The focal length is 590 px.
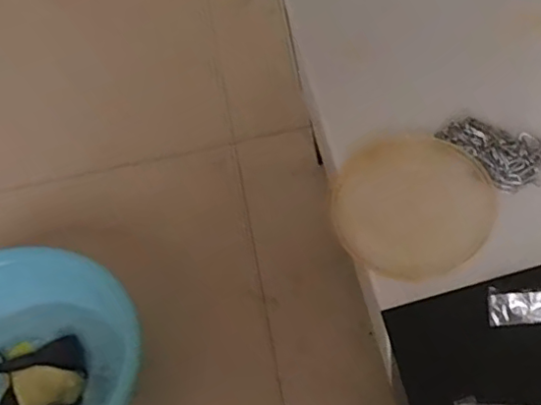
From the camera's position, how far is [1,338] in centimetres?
101.4

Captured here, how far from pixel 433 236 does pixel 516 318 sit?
4.14 inches

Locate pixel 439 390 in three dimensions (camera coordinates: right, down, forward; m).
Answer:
(0.138, 0.155, 0.461)

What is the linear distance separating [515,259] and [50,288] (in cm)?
75.5

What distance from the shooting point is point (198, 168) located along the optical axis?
3.744ft

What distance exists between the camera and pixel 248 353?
3.137ft

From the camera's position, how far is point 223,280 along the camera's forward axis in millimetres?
1035

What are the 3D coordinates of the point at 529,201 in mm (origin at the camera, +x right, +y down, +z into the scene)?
(238, -2, 509)

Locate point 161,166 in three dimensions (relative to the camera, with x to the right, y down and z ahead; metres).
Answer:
(-0.182, -0.062, 1.179)

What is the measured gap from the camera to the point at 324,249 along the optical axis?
998 mm

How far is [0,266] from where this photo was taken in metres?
1.00

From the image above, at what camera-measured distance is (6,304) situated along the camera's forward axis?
3.319 feet

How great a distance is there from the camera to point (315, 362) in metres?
0.91

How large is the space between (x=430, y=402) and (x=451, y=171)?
0.698 ft

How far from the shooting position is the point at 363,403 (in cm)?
85.2

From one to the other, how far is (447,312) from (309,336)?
1.566 ft

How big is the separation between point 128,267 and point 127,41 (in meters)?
0.98

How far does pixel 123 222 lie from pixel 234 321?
1.118 ft
